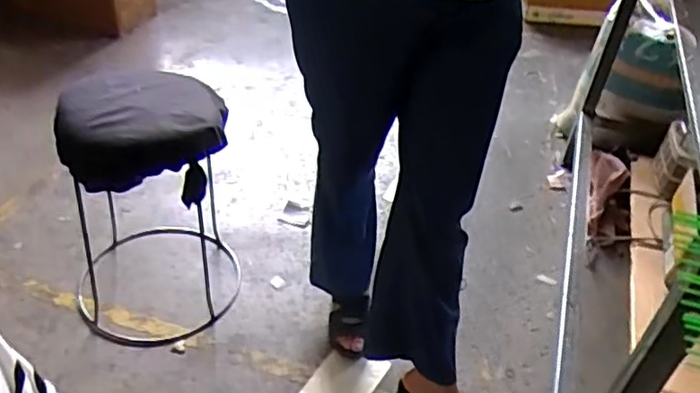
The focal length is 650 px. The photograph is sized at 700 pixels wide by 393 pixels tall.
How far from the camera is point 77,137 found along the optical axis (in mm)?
1203

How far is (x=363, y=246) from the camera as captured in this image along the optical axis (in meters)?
1.430

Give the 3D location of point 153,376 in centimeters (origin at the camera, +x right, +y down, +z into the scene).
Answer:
(-42.0, 38.4, 139.6)

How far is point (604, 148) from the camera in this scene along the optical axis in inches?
78.85

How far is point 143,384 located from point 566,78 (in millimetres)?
1912

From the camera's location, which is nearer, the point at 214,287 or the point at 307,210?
the point at 214,287

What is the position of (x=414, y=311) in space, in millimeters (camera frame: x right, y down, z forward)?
(131, 235, 1335)

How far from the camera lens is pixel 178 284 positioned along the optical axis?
5.338ft

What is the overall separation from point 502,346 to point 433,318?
1.003ft

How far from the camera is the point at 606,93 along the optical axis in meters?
1.911

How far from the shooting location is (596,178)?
1.865 metres

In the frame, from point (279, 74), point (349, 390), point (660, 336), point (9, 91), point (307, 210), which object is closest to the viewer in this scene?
point (660, 336)

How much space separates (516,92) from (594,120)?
0.561 m

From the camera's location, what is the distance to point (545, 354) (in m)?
1.496

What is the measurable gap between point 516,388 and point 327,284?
0.476 m

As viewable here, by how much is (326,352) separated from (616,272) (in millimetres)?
805

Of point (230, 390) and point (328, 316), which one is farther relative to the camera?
point (328, 316)

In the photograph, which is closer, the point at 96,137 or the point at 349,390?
the point at 96,137

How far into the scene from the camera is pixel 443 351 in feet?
4.221

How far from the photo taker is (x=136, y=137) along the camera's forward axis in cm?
120.3

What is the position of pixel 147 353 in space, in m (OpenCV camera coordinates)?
(-0.442, 0.344, 1.430)

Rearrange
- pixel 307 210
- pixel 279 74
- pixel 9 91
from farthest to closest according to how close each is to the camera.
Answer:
pixel 279 74, pixel 9 91, pixel 307 210

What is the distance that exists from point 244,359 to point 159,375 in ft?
0.596
